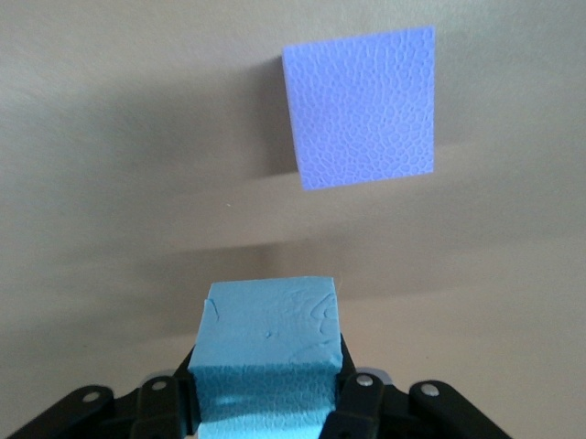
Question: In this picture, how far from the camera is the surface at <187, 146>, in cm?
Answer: 21cm

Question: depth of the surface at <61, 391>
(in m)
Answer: 0.28m

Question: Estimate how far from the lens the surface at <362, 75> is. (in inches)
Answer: 6in

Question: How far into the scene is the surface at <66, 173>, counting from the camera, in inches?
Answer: 8in

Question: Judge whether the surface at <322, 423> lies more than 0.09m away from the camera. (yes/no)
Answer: yes

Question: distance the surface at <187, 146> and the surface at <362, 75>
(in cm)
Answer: 11cm

